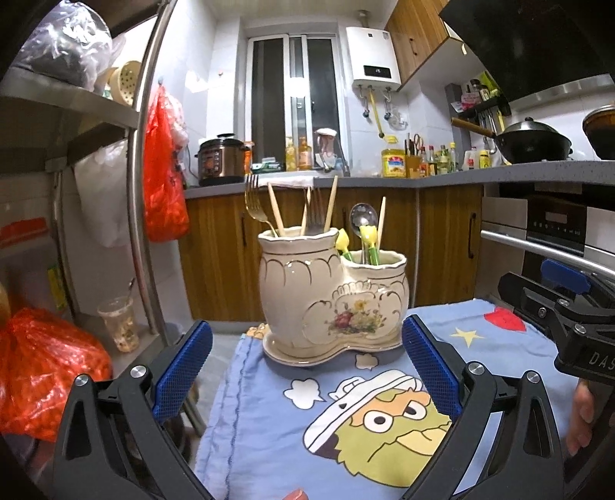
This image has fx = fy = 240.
blue cartoon cloth pixel - (346, 423)
plastic cup position in the image - (117, 323)
nearest pick (the spot at (200, 157), the cream ceramic double utensil holder) - the cream ceramic double utensil holder
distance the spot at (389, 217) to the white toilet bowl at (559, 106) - white toilet bowl not found
direct distance the spot at (322, 155)–the spot at (287, 159) - 324 millimeters
spoon in frame - yes
farthest of the spot at (374, 214) and the spot at (419, 65) - the spot at (419, 65)
